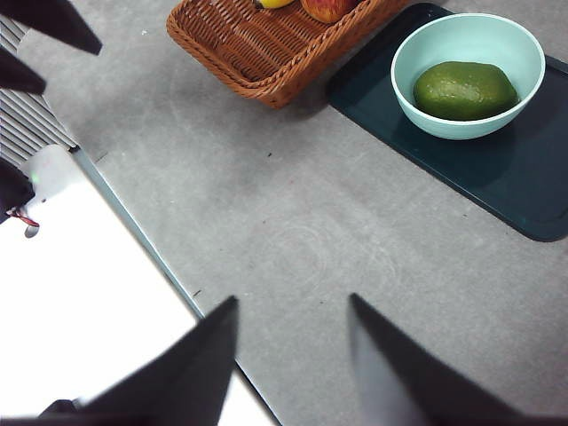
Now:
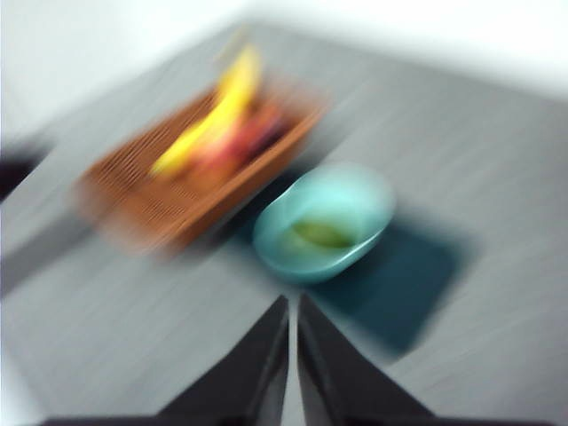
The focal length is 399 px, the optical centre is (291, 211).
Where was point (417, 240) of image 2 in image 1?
out of view
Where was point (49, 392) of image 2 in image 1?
[163, 243]
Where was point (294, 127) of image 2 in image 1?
out of view
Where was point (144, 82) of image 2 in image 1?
out of view
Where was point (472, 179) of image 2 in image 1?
out of view
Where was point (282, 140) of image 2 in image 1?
out of view
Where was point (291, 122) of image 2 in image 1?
out of view
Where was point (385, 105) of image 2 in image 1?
out of view
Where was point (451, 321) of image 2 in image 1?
out of view
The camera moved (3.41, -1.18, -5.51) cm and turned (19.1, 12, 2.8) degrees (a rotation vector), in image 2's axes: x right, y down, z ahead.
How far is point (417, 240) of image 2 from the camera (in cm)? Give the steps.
Same point in image 1: out of view, so can't triangulate
Depth ≈ 46.8 cm
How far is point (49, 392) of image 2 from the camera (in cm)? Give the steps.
Same point in image 1: (163, 243)
Lens distortion: small
Without the rotation = (163, 243) rotated by (-19.1, -12, -2.8) degrees = (49, 408)
Disparity in y = 408 - 392 = 16 px
Pixels from centre = 408 - 211 = 197 px
Depth = (focal length · move down - pixels from centre · move ahead) / disparity = (399 · (-1.18) - 197 · (-5.51)) / 16 = (-470.82 - (-1085.47)) / 16 = 614.65 / 16 = 38.4 cm
